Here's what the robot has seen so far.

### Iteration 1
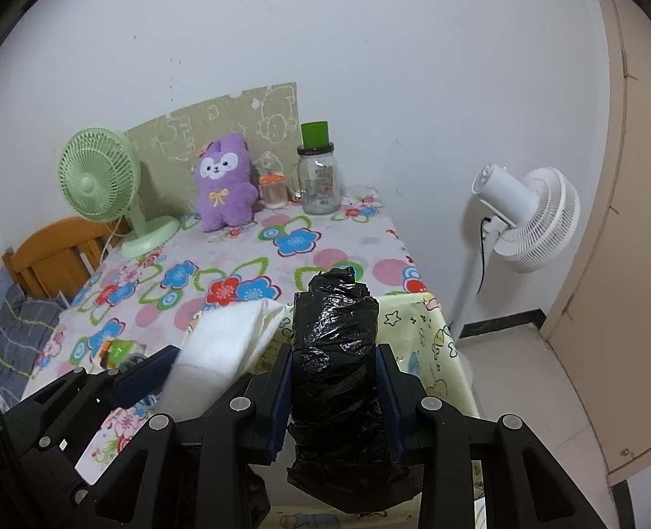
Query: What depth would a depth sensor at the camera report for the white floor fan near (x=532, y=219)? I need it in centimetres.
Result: roughly 48.6 cm
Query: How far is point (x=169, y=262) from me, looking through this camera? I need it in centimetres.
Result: roughly 47.6 cm

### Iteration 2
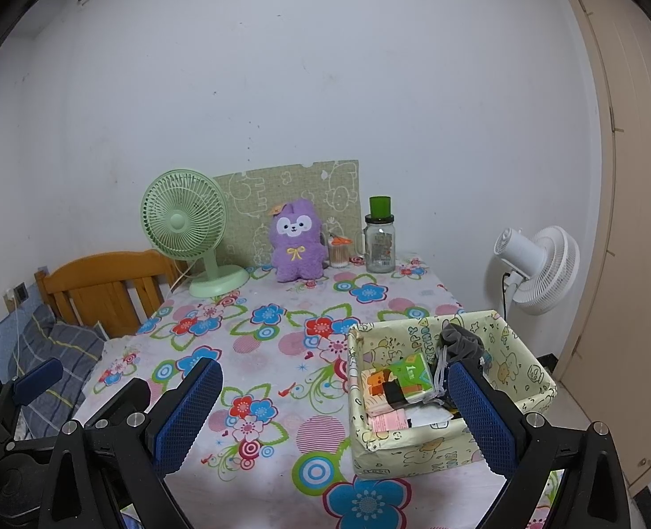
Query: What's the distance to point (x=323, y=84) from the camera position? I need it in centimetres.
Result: roughly 63.1 cm
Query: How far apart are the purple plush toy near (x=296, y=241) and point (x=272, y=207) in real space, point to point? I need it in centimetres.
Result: roughly 15.7 cm
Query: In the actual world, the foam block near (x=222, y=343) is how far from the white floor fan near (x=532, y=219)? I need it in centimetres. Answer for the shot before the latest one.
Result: roughly 65.0 cm
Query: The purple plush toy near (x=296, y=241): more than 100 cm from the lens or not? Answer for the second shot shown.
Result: no
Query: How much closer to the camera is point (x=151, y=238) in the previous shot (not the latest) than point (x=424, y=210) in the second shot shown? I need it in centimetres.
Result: 21.9 cm
